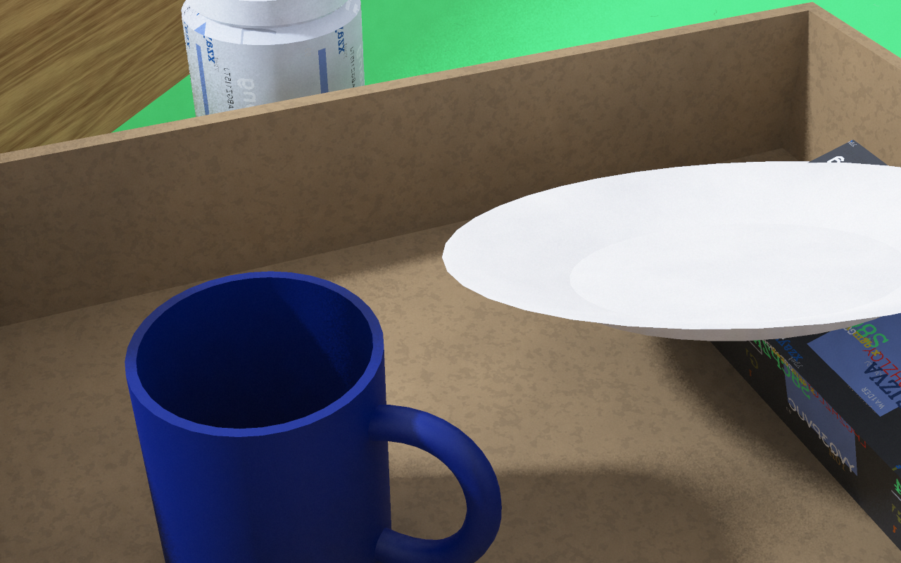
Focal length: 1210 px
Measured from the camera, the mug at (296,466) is thirty-two centimetres away.
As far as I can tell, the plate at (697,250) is forty-three centimetres from the camera.
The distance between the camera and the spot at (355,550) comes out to thirty-five centimetres.
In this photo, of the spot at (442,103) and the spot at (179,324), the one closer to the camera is the spot at (179,324).
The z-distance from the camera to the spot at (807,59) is fifty-six centimetres.
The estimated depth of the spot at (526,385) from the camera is forty-five centimetres.
